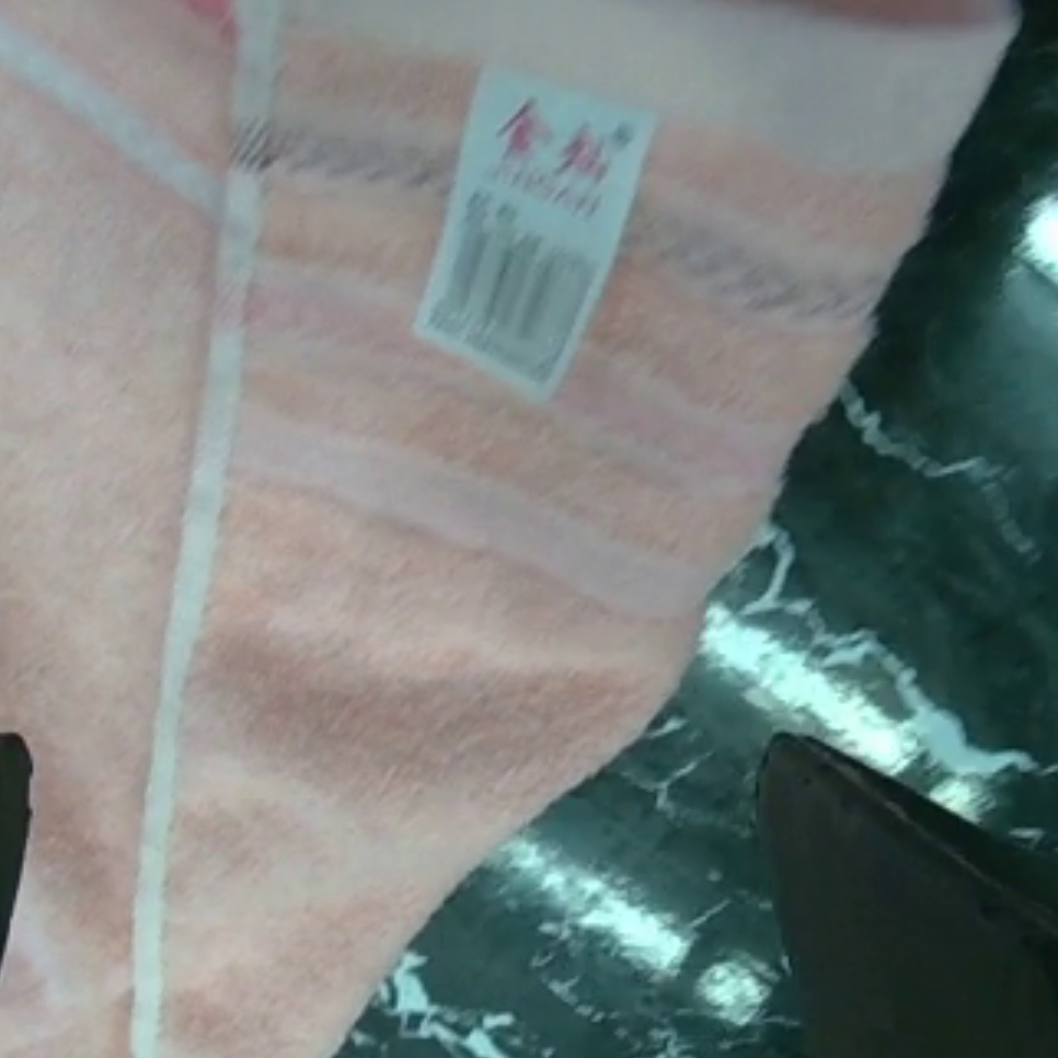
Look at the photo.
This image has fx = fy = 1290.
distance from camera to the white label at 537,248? about 19.5 cm
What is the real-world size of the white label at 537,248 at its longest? about 4.5 cm
